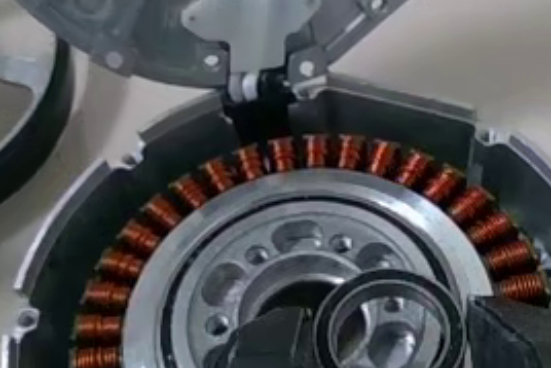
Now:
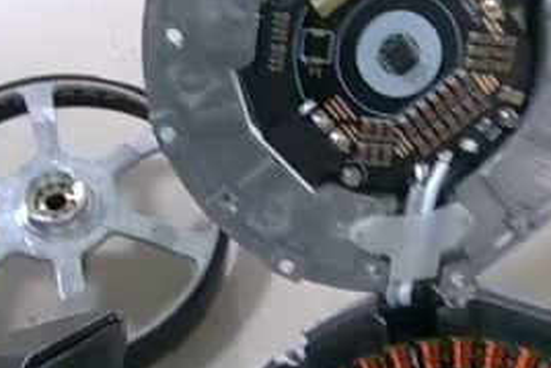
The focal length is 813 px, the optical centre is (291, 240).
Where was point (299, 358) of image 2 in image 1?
[135, 162]
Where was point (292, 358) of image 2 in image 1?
[128, 162]
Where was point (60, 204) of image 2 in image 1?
out of view
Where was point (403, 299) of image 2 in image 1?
[249, 92]
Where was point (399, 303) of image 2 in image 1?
[245, 97]
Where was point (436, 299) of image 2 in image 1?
[286, 93]
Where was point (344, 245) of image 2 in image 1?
[177, 34]
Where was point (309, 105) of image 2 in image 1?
out of view
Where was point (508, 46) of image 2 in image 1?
out of view
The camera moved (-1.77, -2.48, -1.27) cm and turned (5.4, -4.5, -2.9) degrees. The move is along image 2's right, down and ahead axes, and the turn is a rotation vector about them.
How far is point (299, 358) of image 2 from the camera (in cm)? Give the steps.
Same point in image 1: (135, 162)
Lens distortion: small
Corrected for the turn = (135, 162) rotated by (-5.4, 4.5, 2.9) degrees = (203, 233)
Shift in y = 233 - 358 = -125 px
Pixels from centre = 233 - 240 = -7 px
Depth = (focal length × move down - pixels from centre × move ahead) / shift = (813 × (-2.48) - (-7) × (-1.27)) / (-125) = (-2016.24 - 8.89) / (-125) = -2025.13 / (-125) = 16.2 cm
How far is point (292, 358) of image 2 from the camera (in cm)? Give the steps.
Same point in image 1: (128, 162)
Lens distortion: small
Corrected for the turn = (128, 162) rotated by (-5.4, 4.5, 2.9) degrees = (196, 233)
Shift in y = 233 - 358 = -125 px
Pixels from centre = 233 - 240 = -7 px
Depth = (focal length × move down - pixels from centre × move ahead) / shift = (813 × (-2.48) - (-7) × (-1.27)) / (-125) = (-2016.24 - 8.89) / (-125) = -2025.13 / (-125) = 16.2 cm
